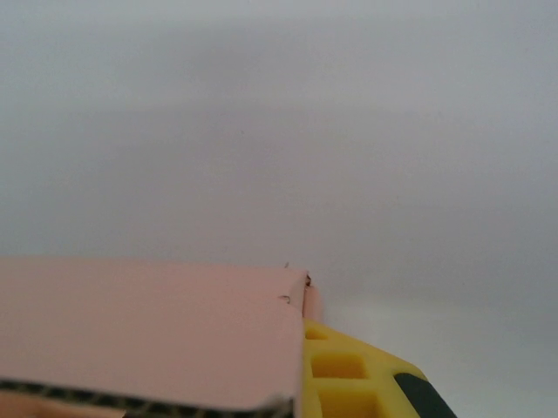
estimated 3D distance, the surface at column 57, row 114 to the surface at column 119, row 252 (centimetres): 13.2
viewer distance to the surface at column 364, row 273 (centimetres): 19.5
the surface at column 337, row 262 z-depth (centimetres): 19.9
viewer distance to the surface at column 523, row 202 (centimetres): 20.1
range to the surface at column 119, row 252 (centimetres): 21.5
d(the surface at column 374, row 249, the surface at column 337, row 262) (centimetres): 2.3
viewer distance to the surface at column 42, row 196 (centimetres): 23.5
